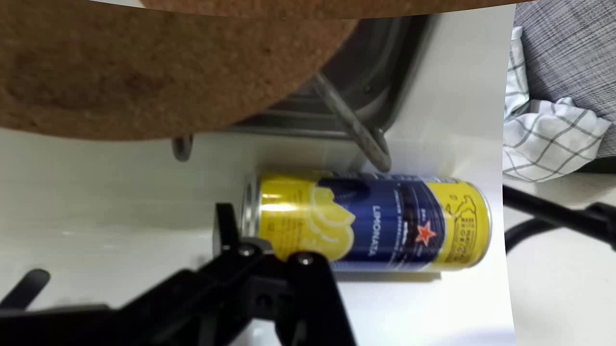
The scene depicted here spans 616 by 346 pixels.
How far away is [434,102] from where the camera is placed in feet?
0.61

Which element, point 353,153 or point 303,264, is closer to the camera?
point 303,264

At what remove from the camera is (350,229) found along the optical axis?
0.581 ft

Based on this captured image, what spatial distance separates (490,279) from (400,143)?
11.6cm

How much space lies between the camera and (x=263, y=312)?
10.6 centimetres

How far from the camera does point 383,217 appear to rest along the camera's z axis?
180mm

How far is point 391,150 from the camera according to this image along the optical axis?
8.31 inches

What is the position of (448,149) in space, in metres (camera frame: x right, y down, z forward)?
(0.081, -0.015, 0.207)

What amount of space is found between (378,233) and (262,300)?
0.295ft

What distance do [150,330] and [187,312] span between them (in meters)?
0.01

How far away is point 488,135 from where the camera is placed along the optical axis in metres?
0.20

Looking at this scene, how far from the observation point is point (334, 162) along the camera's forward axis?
216 millimetres

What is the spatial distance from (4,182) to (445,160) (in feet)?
0.85

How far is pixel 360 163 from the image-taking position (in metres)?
0.22

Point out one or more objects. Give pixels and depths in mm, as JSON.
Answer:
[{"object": "can", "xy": [390, 220], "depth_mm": 180}]

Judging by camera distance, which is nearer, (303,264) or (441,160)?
(303,264)

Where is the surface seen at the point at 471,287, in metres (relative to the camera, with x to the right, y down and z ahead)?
(0.107, 0.075, 0.235)
